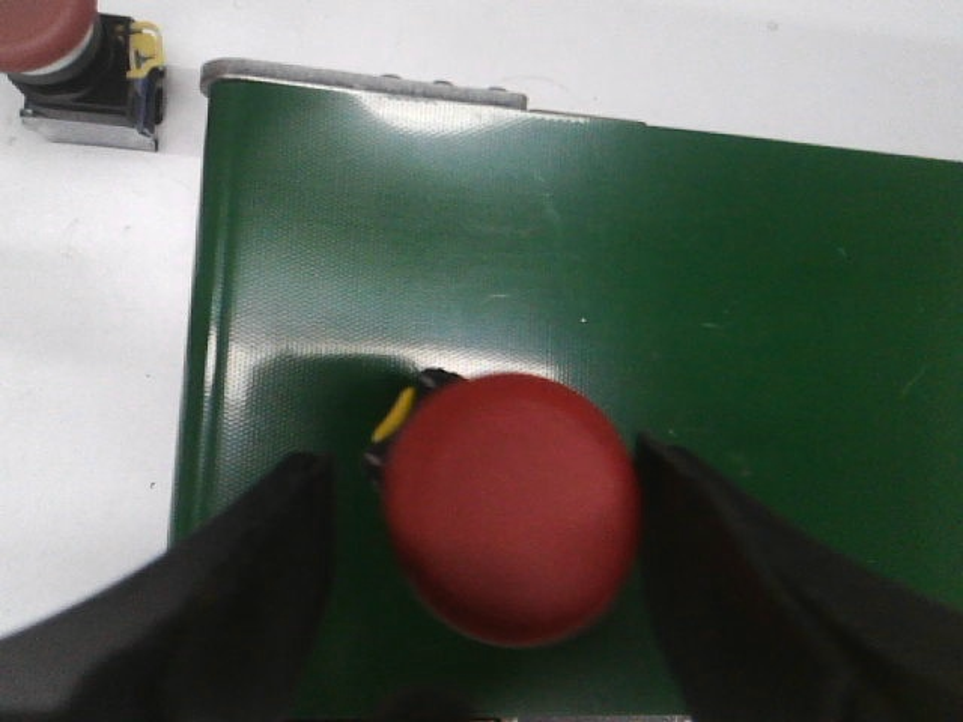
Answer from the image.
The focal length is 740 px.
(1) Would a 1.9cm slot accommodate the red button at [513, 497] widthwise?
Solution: no
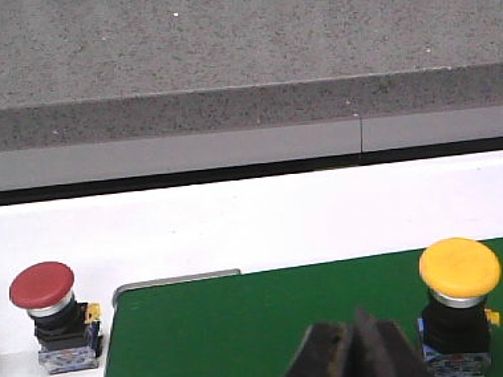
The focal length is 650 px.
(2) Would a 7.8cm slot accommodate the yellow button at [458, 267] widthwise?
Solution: yes
